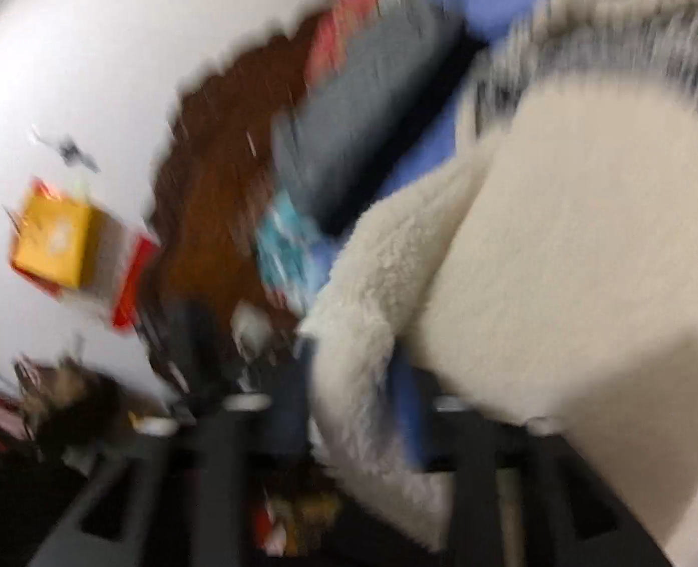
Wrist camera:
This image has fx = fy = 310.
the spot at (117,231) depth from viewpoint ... 0.893 m
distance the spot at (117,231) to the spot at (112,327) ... 0.353 m
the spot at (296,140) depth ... 0.571 m
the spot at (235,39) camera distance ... 0.907 m
